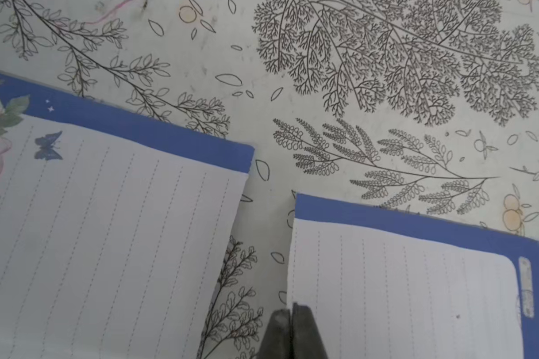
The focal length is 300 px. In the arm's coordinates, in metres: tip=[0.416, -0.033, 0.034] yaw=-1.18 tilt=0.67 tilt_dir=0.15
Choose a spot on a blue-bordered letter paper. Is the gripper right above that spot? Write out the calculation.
Blue-bordered letter paper: pixel (408, 298)
Spot straight below the gripper: (274, 297)
Error right in the image ≈ 0.058 m
Error up in the image ≈ -0.002 m
Image right, in the arm's axes = (cos(yaw), sin(yaw)) = (cos(-1.18), sin(-1.18)) = (0.381, -0.925)
Image up, in the arm's axes = (-sin(yaw), cos(yaw)) = (0.925, 0.381)
Move = error right × image right + error up × image up = 0.058 × (0.381, -0.925) + (-0.002) × (0.925, 0.381) = (0.020, -0.054) m
Goal = tip + move = (0.416, -0.033) + (0.020, -0.054) = (0.436, -0.087) m
Length of the move = √(0.020² + (-0.054)²) = 0.058 m
Lined up (within 0.02 m)? 0.058 ≥ 0.02, so no
